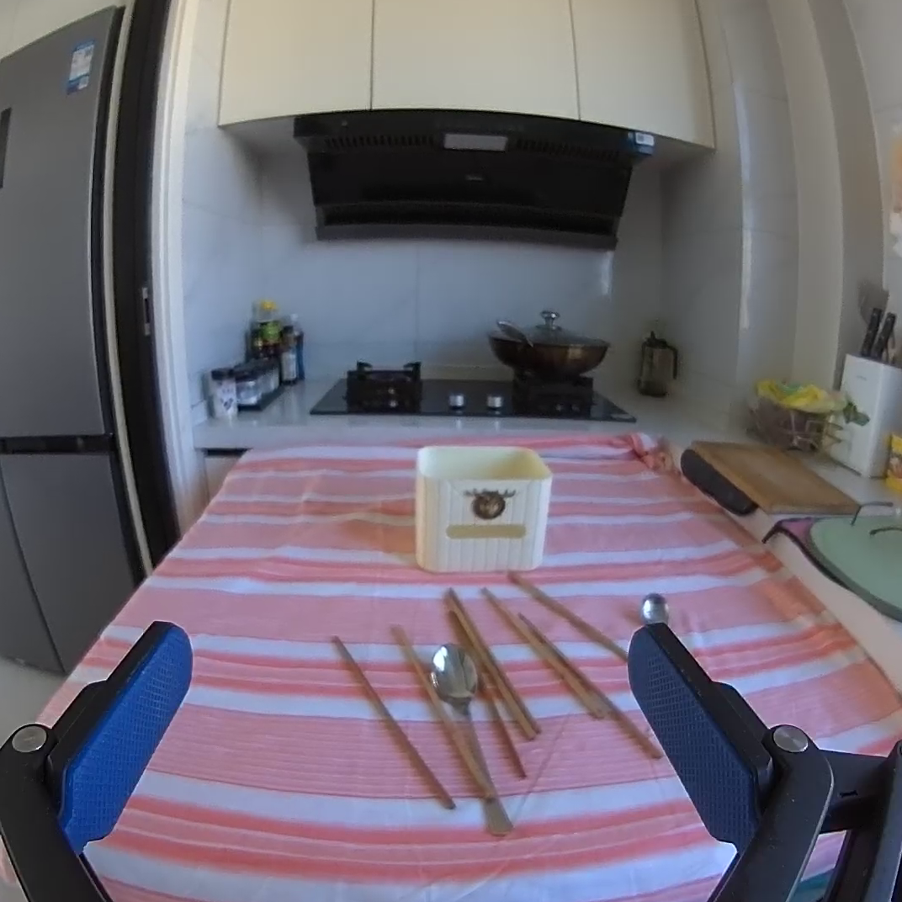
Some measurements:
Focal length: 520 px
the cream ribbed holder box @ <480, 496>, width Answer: Roughly 16.0cm
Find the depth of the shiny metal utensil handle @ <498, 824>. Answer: Roughly 30.4cm
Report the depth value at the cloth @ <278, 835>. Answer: Roughly 29.2cm
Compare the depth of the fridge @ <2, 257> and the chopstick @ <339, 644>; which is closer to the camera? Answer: The chopstick
